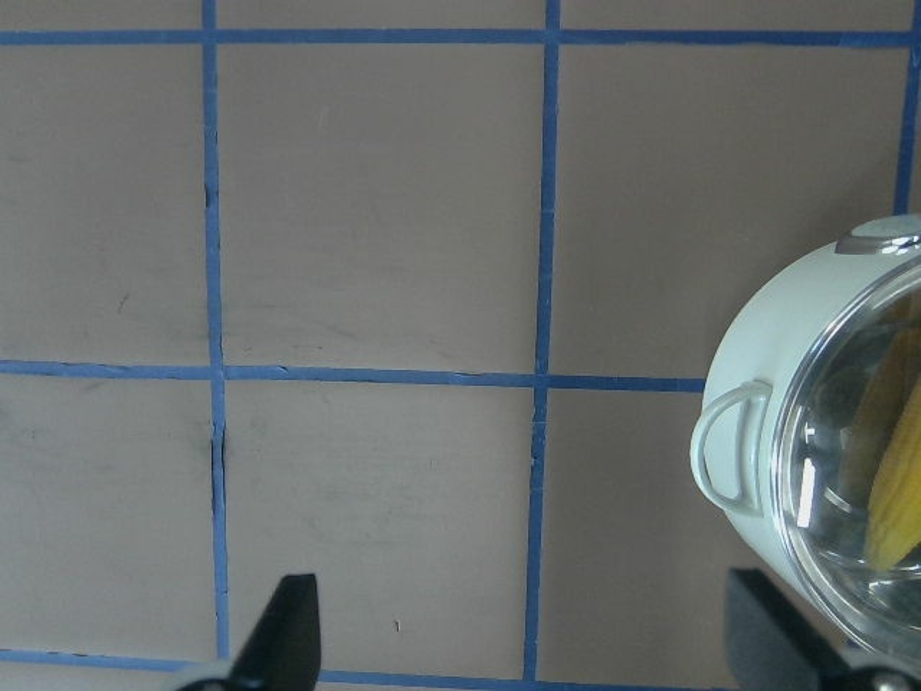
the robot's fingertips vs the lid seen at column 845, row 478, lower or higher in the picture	lower
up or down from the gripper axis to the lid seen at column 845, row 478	down
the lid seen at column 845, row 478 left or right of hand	right
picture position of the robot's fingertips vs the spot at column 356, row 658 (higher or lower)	higher
